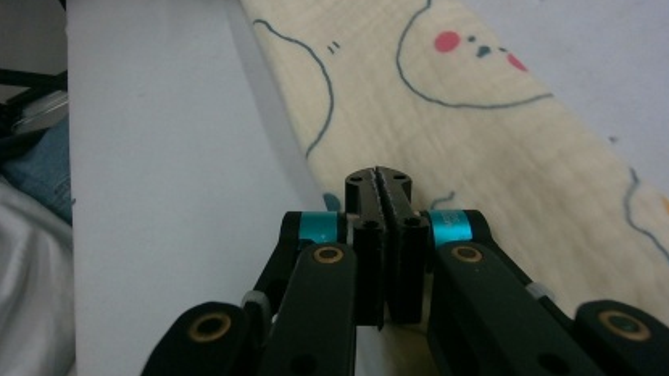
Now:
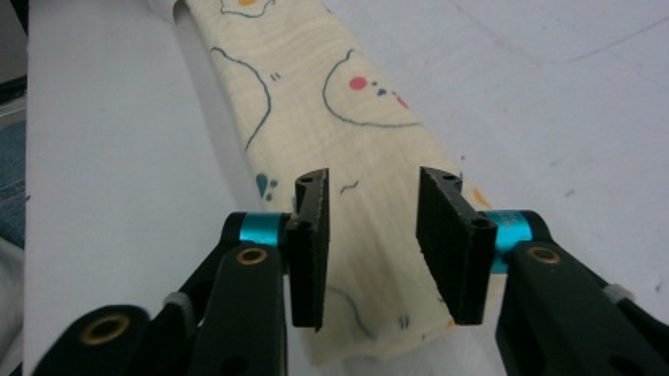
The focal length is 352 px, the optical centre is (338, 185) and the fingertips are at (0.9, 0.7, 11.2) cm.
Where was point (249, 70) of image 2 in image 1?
[300, 48]
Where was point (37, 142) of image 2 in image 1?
[79, 137]
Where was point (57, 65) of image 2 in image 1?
[94, 47]
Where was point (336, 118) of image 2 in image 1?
[417, 98]
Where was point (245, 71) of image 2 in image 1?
[297, 51]
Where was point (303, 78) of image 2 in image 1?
[369, 41]
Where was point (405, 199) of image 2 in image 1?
[538, 214]
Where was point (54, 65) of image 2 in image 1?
[91, 46]
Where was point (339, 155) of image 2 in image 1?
[423, 154]
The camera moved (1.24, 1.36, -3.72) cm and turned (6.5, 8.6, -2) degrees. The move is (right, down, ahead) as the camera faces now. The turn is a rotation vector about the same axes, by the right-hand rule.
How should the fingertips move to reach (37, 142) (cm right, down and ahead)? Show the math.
Same point in image 1: (79, 137)
Lens distortion: small
Without the rotation = (79, 137) rotated by (-6.5, -8.6, 2) degrees = (-8, 162)
Disparity in x = -8 − 37 = -45 px
Pixels from centre = -8 − 338 = -346 px
Depth = (focal length × move right − pixels from centre × move ahead) / disparity = (352 × 1.24 − (-346) × (-3.72)) / (-45) = (436.48 − 1287.12) / (-45) = -850.64 / (-45) = 18.9 cm
Right of the camera ≈ -16.3 cm
Down from the camera ≈ -2.3 cm
From the fingertips = (right, down, depth) − fingertips = (-16.3, -2.3, 18.9) − (0.9, 0.7, 11.2) = (-17.2, -3.0, 7.7) cm
Between the fingers? no
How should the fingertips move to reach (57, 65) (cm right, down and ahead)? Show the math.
Same point in image 1: (94, 47)
Lens distortion: small
Without the rotation = (94, 47) rotated by (-6.5, -8.6, 2) degrees = (24, 67)
Disparity in x = 24 − 57 = -33 px
Pixels from centre = 24 − 338 = -314 px
Depth = (focal length × move right − pixels from centre × move ahead) / disparity = (352 × 1.24 − (-314) × (-3.72)) / (-33) = (436.48 − 1168.08) / (-33) = -731.6 / (-33) = 22.2 cm
Right of the camera ≈ -17.9 cm
Down from the camera ≈ -7.6 cm
From the fingertips = (right, down, depth) − fingertips = (-17.9, -7.6, 22.2) − (0.9, 0.7, 11.2) = (-18.8, -8.3, 11.0) cm
Between the fingers? no
